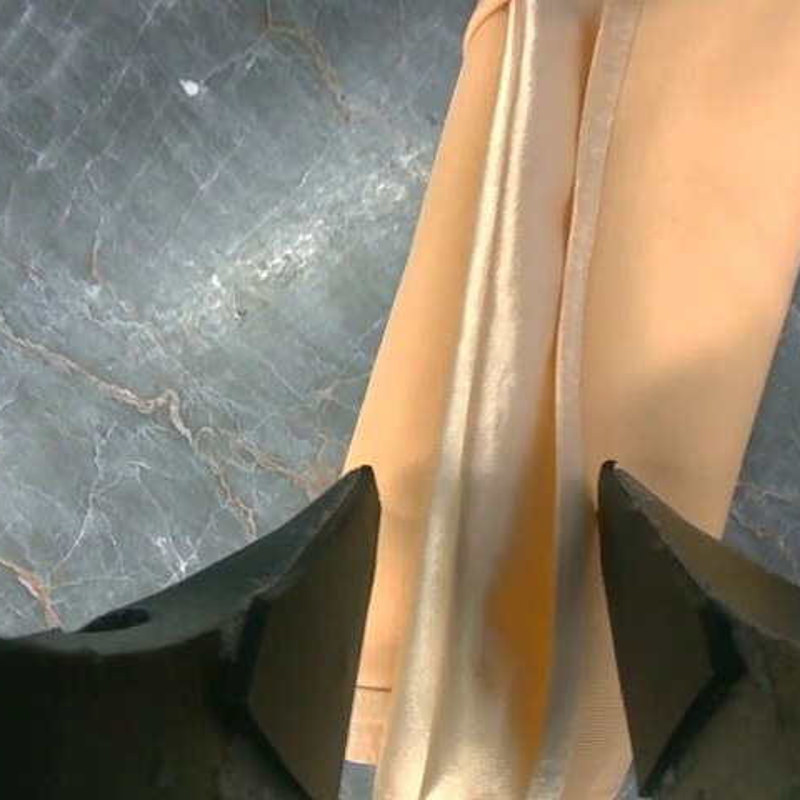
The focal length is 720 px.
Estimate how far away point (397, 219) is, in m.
0.183
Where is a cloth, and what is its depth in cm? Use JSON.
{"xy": [647, 112], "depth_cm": 17.0}
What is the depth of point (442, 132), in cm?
18.0
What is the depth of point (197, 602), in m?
0.080
